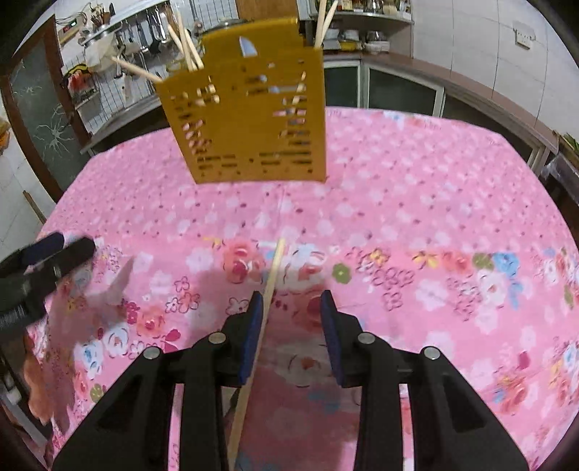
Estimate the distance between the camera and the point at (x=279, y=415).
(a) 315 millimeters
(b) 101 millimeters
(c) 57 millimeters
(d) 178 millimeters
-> b
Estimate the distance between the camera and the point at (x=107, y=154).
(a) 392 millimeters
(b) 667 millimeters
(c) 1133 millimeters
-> a
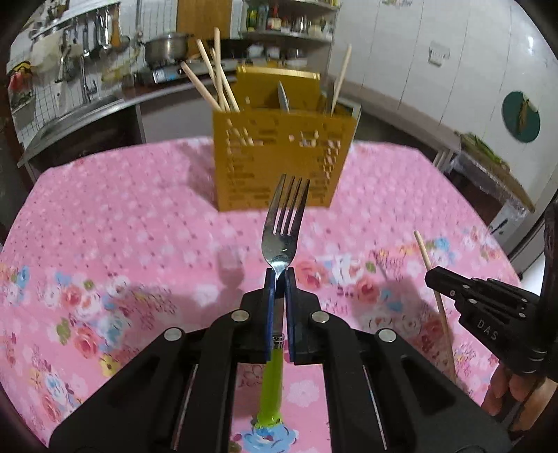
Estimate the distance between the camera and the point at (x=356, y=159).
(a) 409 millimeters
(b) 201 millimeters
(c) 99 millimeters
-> a
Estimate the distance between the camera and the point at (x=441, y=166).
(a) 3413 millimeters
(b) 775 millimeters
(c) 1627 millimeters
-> b
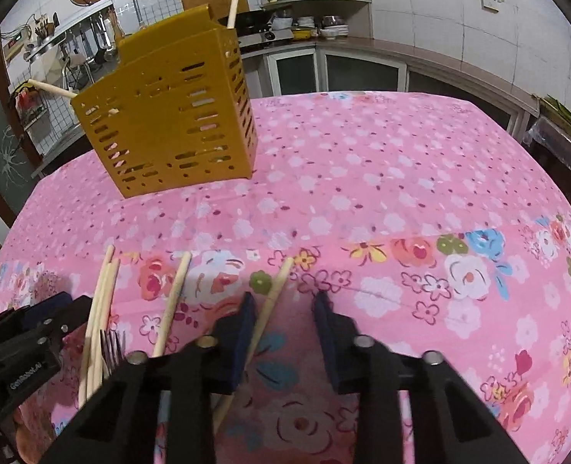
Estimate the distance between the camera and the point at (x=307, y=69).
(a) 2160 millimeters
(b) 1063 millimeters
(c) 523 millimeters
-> b
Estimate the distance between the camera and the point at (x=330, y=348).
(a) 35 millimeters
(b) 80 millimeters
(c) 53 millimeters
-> b
